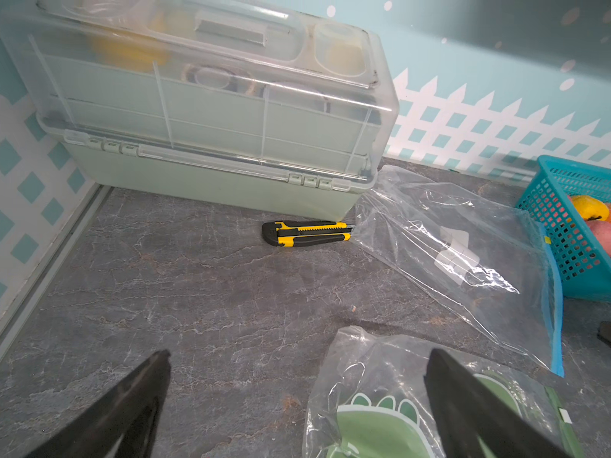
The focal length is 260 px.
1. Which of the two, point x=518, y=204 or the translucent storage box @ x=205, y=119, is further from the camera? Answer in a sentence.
I think point x=518, y=204.
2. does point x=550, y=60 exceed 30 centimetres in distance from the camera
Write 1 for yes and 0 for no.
1
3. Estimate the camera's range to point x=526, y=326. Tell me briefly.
Roughly 42.0 centimetres.
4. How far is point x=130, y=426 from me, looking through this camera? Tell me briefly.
Close to 7.6 centimetres.
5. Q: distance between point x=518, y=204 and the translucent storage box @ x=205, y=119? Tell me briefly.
Best guess: 62.9 centimetres.
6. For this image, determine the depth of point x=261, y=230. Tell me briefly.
40.4 centimetres, roughly.
